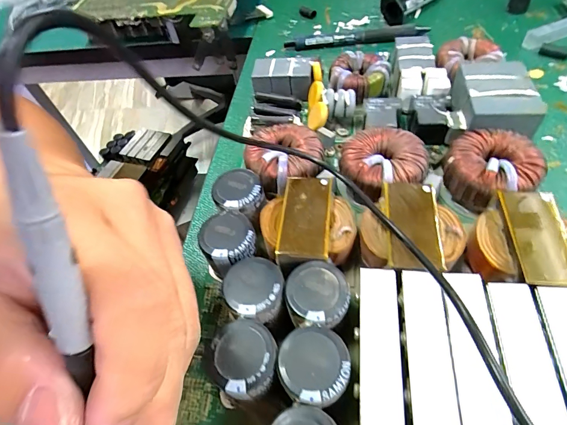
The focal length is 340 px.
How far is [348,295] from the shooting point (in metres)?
0.153

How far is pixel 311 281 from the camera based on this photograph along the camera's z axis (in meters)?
0.159

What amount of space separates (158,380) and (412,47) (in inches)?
11.42

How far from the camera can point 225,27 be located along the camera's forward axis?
1.168ft

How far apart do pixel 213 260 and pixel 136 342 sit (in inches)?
3.66

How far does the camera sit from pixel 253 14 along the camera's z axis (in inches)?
15.67

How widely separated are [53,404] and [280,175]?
0.503 feet

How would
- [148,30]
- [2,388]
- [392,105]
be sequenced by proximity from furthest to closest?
[148,30] > [392,105] > [2,388]

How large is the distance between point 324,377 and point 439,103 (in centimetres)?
20.0

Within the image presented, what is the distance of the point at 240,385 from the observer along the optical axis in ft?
0.448

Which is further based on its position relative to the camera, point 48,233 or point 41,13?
point 41,13

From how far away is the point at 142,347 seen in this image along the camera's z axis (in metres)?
0.086

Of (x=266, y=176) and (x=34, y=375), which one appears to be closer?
(x=34, y=375)

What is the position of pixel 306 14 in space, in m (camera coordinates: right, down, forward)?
(0.025, -0.220, 0.380)

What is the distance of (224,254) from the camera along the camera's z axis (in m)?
0.173

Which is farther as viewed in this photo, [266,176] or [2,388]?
[266,176]

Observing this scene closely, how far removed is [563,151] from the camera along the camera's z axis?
23.3cm

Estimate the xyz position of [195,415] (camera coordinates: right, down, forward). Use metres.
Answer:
(-0.041, 0.095, 0.160)

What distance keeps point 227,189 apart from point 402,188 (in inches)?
3.84

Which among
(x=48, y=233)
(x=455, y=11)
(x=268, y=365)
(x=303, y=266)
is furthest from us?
(x=455, y=11)

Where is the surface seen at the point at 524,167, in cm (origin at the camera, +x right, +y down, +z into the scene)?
(13.4, -2.5, 19.1)

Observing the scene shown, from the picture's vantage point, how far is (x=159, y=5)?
366 millimetres
